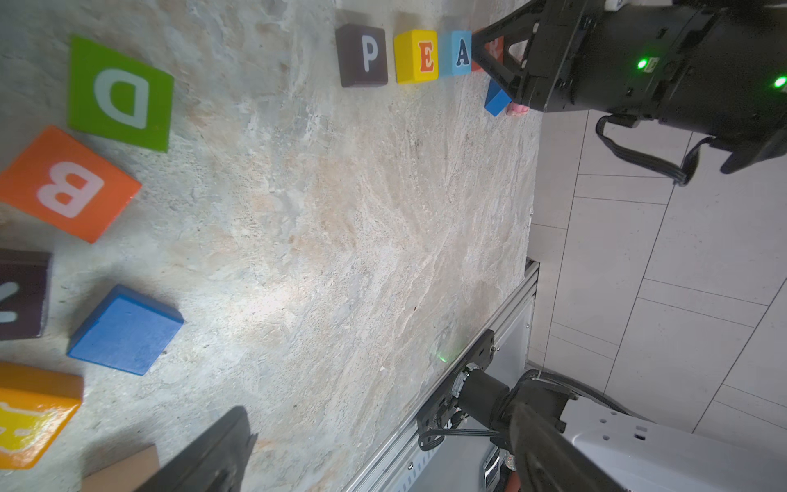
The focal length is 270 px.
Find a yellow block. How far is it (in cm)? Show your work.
Pixel: (413, 43)
Edge pixels: (394, 58), (437, 54)
Size in the image = sqrt((437 - 394)^2 + (58 - 54)^2) = 43 px
Physical size ≈ 3.2 cm
Distance from the camera = focal length * physical size / size in the image = 270 * 3.2 / 43 = 20.1 cm
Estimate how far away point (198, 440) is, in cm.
7.7
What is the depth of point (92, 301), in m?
0.122
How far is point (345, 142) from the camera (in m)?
0.193
